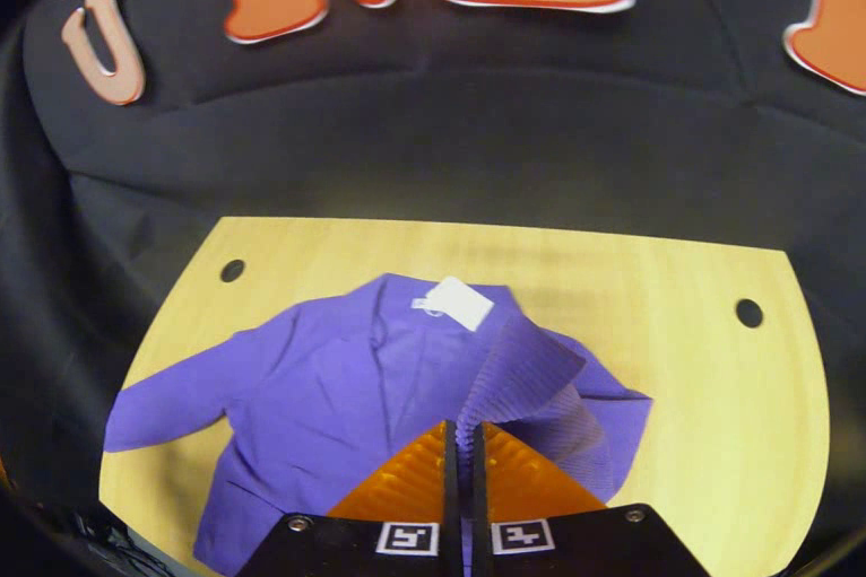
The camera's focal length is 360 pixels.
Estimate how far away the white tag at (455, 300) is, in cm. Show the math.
Actual size ≈ 8.2 cm
Edge pixels: (432, 289), (486, 316)
Size in the image = √((486 − 432)² + (316 − 289)²) = 60 px
Distance from the camera = focal length × actual size / size in the image = 360 × 8.2 / 60 = 49.2 cm
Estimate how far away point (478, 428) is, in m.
0.132
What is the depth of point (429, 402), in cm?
37.5
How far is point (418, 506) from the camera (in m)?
0.081
